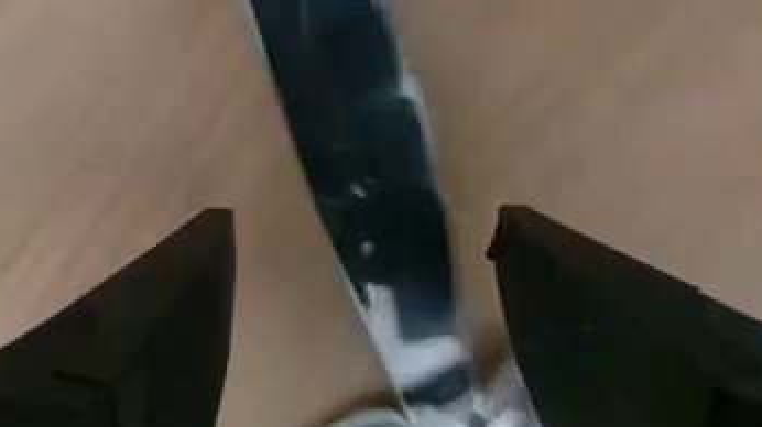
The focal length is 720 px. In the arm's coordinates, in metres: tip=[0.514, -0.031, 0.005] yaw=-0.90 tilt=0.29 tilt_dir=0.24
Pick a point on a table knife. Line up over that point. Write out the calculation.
Table knife: at (331, 95)
Going straight down, the gripper lands at: (366, 243)
Offset right in the image ≈ -0.006 m
Offset up in the image ≈ 0.023 m
Image right, in the arm's axes = (cos(yaw), sin(yaw)) = (cos(-0.90), sin(-0.90)) = (0.622, -0.783)
Image up, in the arm's axes = (-sin(yaw), cos(yaw)) = (0.783, 0.622)
Move = offset right × image right + offset up × image up = -0.006 × (0.622, -0.783) + 0.023 × (0.783, 0.622) = (0.014, 0.019) m
New position = tip + move = (0.514, -0.031) + (0.014, 0.019) = (0.528, -0.012) m
Length of the move = √(0.014² + 0.019²) = 0.024 m
Lined up to begin with (within 0.02 m)? 0.024 ≥ 0.02, so no
